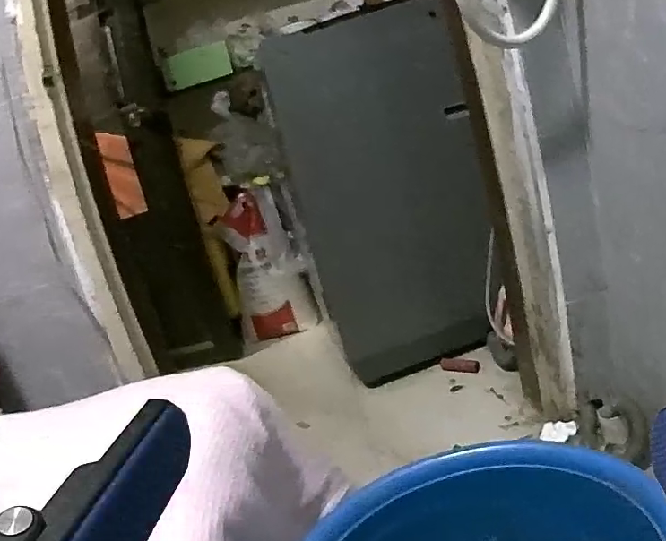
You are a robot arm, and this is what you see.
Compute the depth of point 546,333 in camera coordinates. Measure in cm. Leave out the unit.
95.4

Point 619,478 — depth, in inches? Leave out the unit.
12.7

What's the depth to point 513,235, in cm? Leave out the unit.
92.2

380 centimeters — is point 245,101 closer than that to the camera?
Yes.

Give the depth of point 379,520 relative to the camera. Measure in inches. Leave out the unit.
15.8

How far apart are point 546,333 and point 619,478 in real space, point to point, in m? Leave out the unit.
0.661

